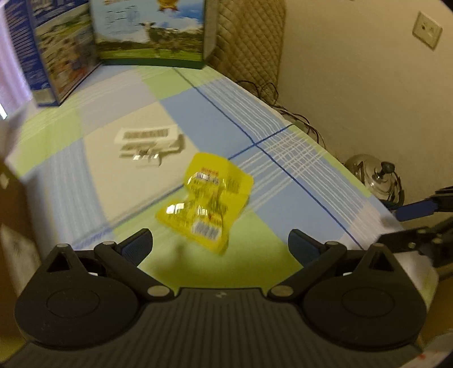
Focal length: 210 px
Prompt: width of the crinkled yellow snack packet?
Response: It's about 0.069 m across.

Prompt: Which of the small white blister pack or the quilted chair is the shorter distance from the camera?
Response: the small white blister pack

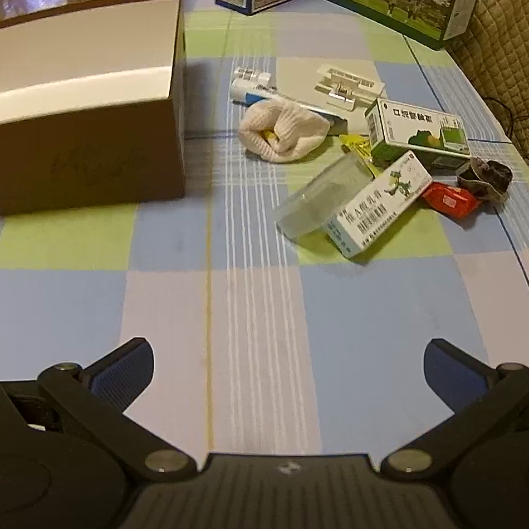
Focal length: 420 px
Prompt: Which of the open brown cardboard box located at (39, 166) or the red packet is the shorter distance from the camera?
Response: the open brown cardboard box

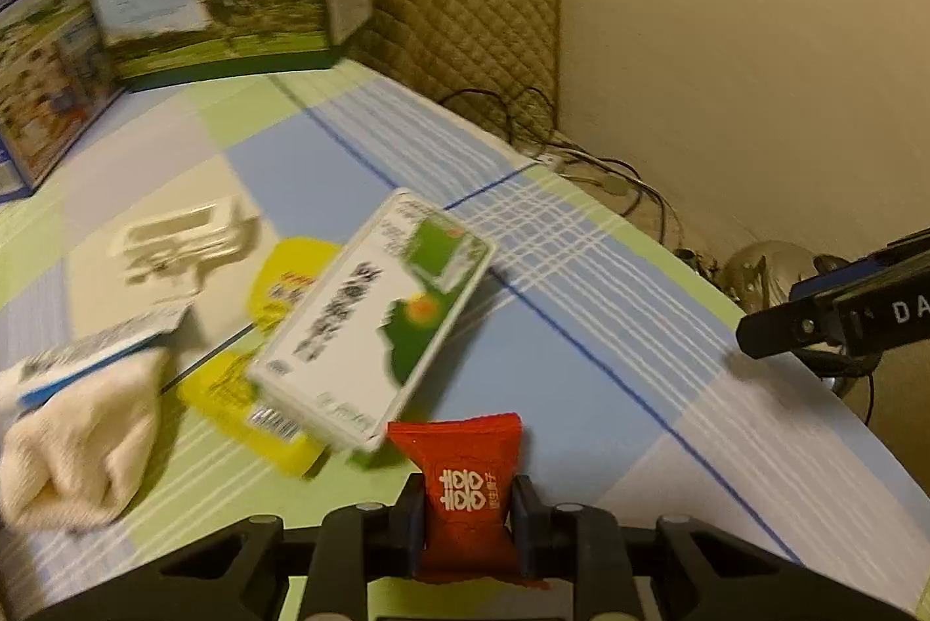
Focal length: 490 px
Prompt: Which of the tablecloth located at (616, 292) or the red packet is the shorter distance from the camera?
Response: the red packet

